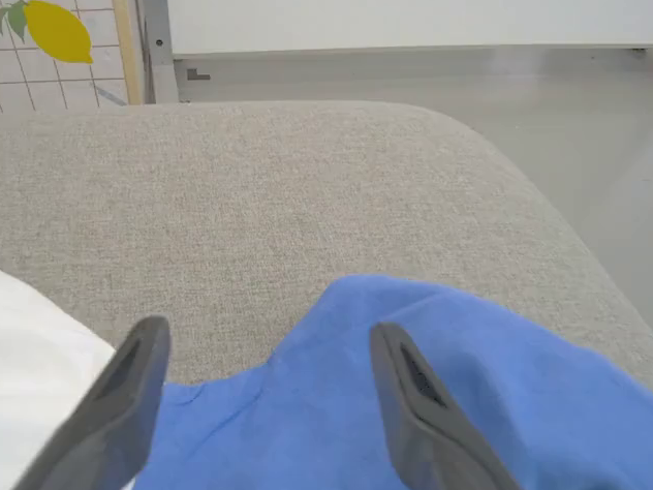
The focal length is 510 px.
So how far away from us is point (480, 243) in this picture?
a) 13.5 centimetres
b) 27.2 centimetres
b
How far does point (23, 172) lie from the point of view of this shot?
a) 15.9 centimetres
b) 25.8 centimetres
b
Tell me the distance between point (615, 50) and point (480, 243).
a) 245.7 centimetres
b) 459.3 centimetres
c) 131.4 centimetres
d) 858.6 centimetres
c
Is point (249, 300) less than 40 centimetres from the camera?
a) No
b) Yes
b
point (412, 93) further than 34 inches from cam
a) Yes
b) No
a
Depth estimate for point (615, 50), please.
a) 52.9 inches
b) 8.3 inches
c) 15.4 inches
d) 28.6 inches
a
